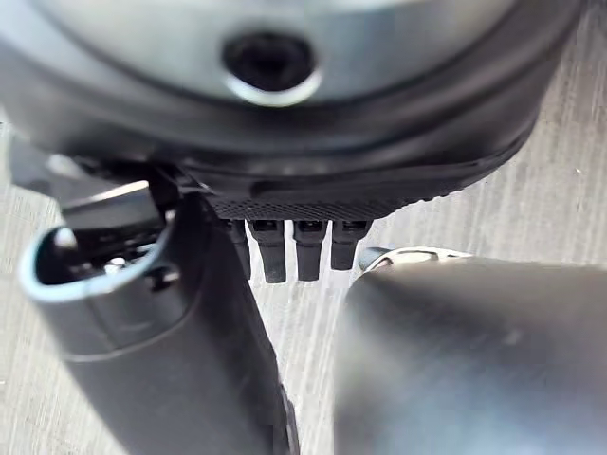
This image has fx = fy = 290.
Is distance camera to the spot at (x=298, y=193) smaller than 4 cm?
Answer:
No
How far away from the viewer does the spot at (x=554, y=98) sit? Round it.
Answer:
Approximately 53 cm
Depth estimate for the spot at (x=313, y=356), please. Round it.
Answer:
Approximately 57 cm
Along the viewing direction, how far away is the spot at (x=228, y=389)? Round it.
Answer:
Approximately 6 cm
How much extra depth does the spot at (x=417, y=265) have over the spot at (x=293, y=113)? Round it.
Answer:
Approximately 5 cm
